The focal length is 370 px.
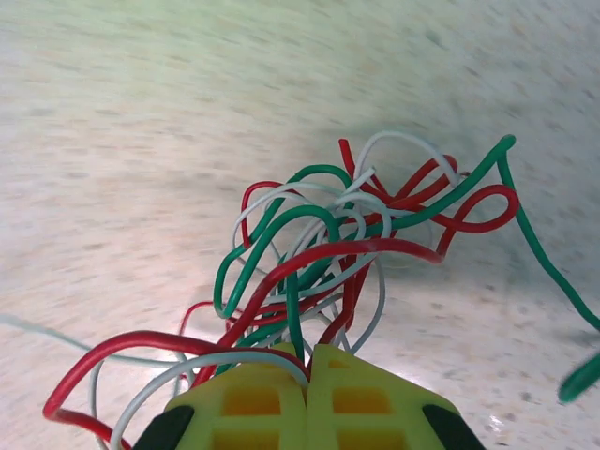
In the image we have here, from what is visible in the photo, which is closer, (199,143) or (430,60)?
(430,60)

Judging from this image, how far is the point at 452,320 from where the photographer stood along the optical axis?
14.6 centimetres

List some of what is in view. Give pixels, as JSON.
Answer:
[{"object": "cables", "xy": [347, 254]}]

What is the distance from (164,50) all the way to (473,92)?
0.136 meters

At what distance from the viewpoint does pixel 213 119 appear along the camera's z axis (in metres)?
0.165

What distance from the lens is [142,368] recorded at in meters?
0.181

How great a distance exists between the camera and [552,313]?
137mm

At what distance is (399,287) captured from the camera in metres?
0.150

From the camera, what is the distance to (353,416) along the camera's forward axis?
6.0 cm

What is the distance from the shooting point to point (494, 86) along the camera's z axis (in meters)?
0.138

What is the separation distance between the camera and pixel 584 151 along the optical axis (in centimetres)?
13.2

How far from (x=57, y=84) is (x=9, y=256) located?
0.095 meters

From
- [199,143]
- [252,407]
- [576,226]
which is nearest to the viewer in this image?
[252,407]

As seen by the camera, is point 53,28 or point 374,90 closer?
point 374,90

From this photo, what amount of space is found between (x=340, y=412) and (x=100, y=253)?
0.158 metres

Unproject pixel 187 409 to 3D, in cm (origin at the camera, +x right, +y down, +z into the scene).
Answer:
(-2.0, 3.1, 6.2)

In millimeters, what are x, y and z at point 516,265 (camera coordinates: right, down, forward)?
(82, 14, 139)
